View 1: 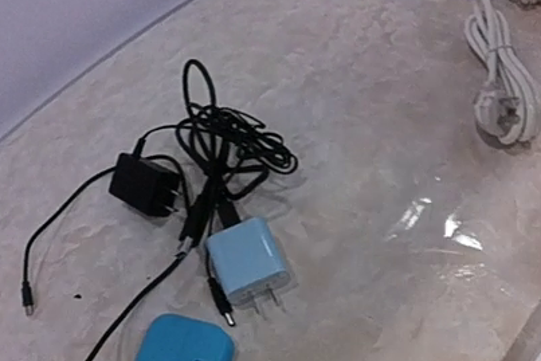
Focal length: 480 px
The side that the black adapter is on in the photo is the left.
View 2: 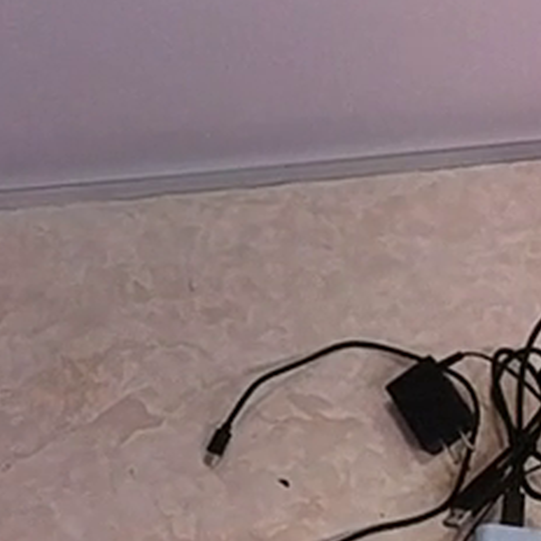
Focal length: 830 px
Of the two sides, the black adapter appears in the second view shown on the right.
